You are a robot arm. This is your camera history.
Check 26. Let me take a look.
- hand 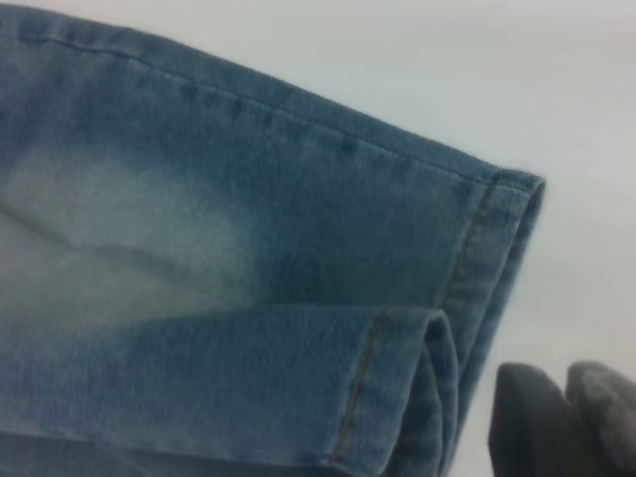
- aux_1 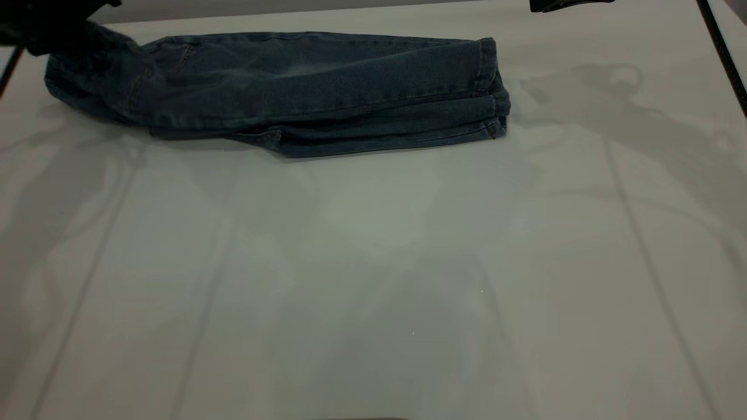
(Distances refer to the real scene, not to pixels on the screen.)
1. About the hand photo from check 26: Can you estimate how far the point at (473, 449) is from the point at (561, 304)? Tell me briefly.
Best guess: 6.2cm.
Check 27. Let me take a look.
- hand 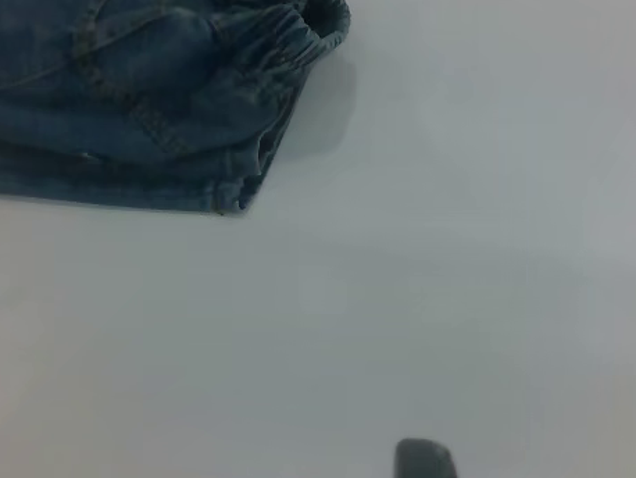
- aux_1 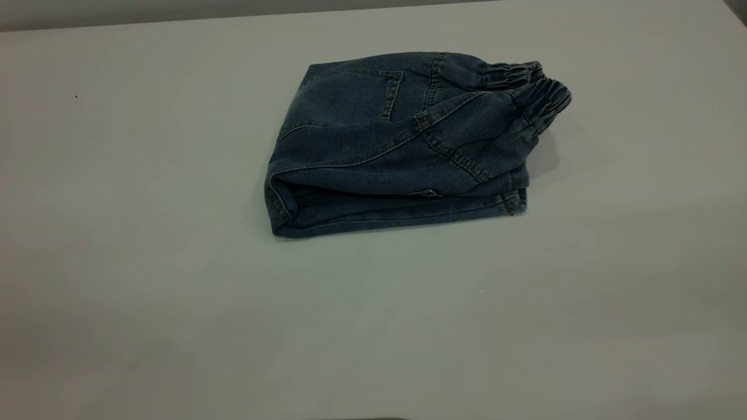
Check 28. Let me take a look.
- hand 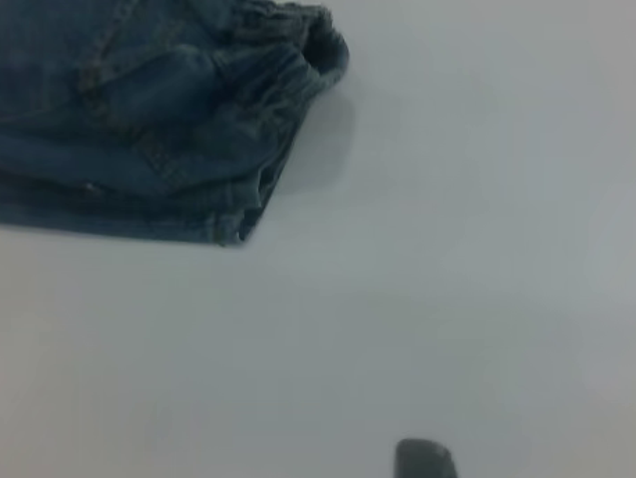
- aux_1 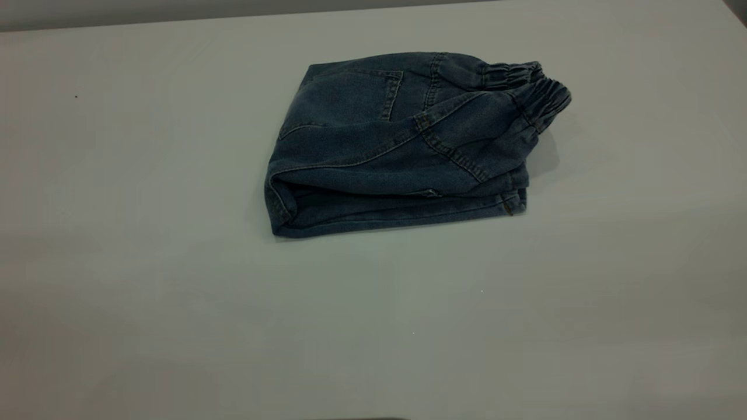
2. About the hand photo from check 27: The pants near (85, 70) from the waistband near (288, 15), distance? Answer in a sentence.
My estimate is 11.3cm.
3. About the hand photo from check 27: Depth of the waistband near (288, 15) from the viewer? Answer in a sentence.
That's 42.9cm.
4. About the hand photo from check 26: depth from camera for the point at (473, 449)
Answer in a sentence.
It's roughly 21.5cm from the lens.
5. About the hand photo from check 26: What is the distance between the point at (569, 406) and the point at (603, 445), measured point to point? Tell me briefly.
Close to 1.2cm.
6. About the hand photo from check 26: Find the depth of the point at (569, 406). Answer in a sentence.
That's 12.3cm.
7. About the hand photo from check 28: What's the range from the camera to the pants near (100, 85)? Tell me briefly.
Approximately 46.1cm.
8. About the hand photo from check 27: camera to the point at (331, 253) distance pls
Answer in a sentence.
The depth is 46.0cm.
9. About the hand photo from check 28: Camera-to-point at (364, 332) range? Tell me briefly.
Approximately 44.9cm.
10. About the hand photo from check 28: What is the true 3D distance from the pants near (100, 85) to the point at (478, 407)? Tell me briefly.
Approximately 26.2cm.
